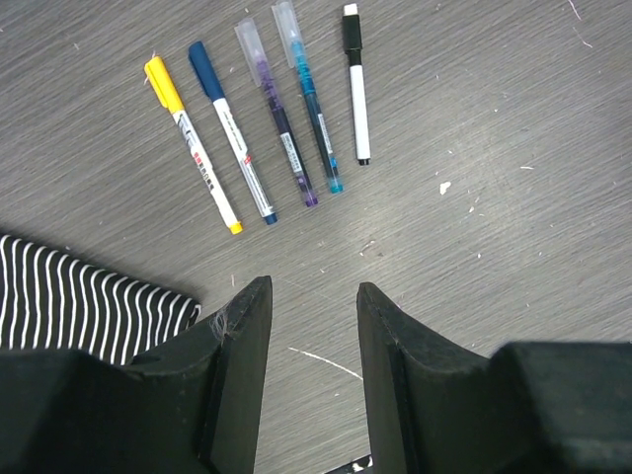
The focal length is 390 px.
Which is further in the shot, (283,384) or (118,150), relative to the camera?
(283,384)

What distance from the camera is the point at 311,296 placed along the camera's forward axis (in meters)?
0.320

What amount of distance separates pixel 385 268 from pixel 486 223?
0.087 m

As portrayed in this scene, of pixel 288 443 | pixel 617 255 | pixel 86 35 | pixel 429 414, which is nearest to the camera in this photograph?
pixel 429 414

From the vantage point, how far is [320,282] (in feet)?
1.041

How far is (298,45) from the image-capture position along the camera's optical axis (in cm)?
27.5

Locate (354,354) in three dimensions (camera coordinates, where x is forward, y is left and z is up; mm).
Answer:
(329, -32, -98)

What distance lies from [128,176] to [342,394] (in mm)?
253

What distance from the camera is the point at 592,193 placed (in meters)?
0.299

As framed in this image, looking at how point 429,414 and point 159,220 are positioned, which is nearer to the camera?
point 429,414

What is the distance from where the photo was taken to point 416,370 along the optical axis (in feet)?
0.204

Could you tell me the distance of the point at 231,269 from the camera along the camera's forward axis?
0.316 meters

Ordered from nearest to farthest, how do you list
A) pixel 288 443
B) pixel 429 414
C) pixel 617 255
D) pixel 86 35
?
pixel 429 414 < pixel 86 35 < pixel 617 255 < pixel 288 443

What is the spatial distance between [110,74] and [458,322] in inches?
13.24

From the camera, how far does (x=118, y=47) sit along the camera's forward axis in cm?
28.3

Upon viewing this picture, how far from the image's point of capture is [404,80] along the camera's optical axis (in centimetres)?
28.5

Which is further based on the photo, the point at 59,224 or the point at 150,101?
the point at 59,224

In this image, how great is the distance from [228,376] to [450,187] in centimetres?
26.3

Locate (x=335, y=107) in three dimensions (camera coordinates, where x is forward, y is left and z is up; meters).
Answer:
(0.290, -0.014, 0.099)

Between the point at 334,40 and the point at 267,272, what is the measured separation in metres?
0.183

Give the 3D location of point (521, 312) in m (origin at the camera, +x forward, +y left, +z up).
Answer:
(0.320, -0.171, -0.061)

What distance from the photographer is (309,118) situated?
0.290 metres

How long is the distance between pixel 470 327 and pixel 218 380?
293 mm
